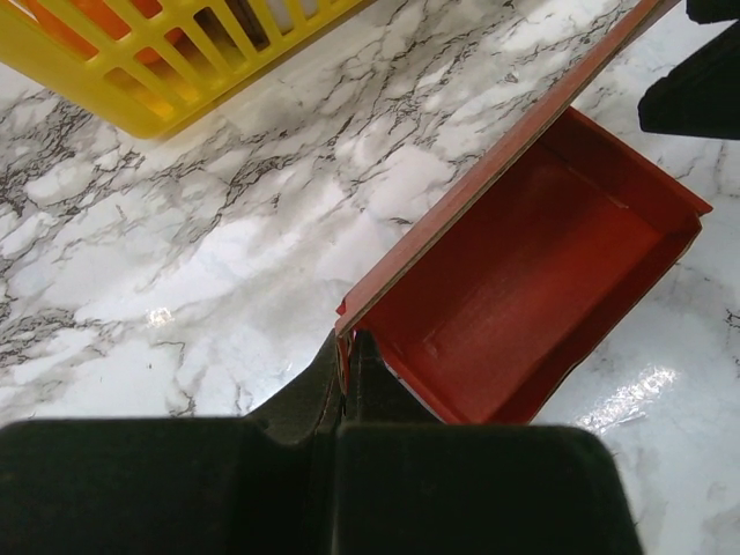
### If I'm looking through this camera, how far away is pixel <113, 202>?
23.7 cm

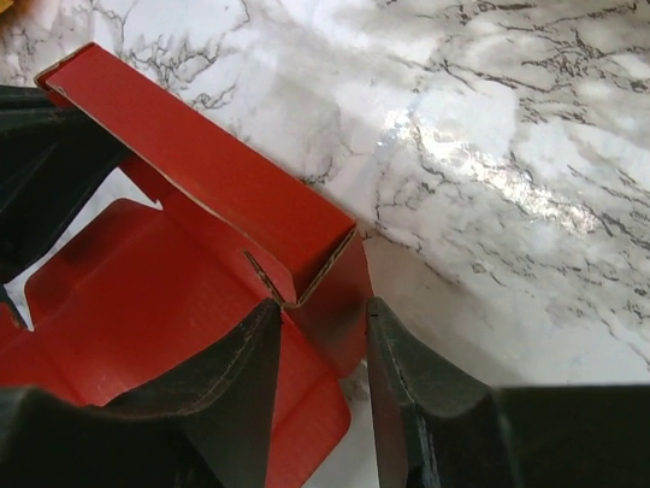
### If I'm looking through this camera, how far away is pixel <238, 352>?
10.0 cm

